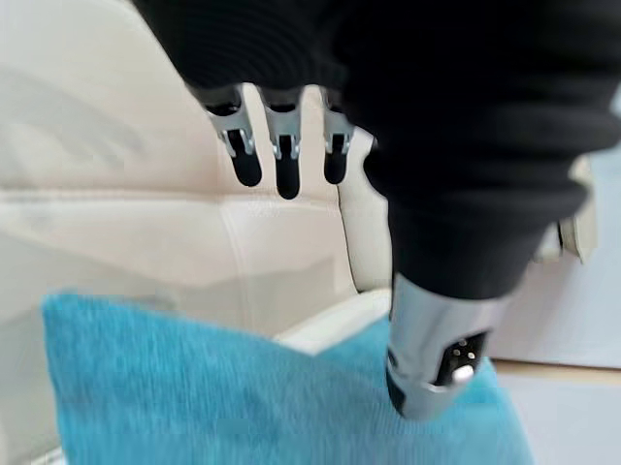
| range to point (x=114, y=258) | 21.3 centimeters. |
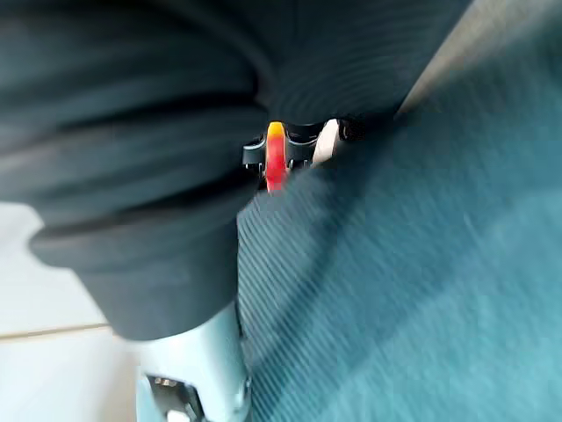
| range to the blue cloth seen at (x=405, y=289) | 13.1 centimeters. |
